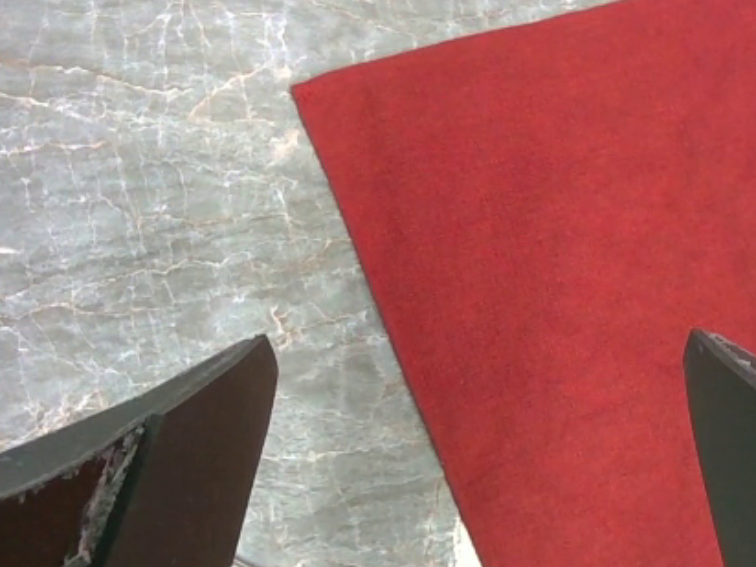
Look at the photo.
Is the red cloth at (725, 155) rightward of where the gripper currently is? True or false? true
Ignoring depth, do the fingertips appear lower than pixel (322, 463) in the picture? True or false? false
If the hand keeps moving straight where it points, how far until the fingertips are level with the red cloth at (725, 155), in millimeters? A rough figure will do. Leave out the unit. 294
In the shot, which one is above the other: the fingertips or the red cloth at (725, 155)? the red cloth at (725, 155)
